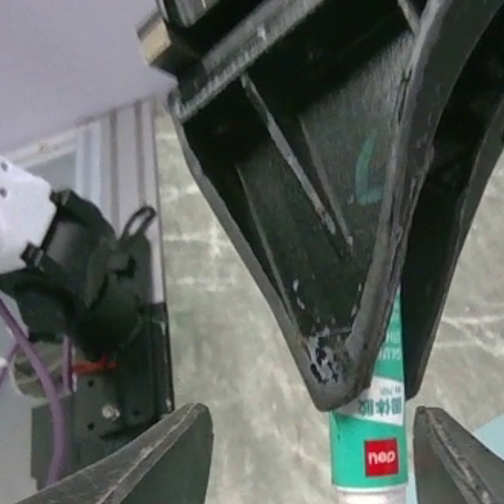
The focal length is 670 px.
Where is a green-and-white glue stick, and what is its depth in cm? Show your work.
Location: (368, 434)
Edges: (330, 425), (403, 422)
Size in the image = sqrt((403 - 330)**2 + (425 - 422)**2) = 73 px
Actual size ~ 1.8 cm
Distance = focal length * actual size / size in the image = 670 * 1.8 / 73 = 16.5 cm
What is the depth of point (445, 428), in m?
0.126
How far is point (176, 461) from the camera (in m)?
0.117
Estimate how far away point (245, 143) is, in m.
0.169
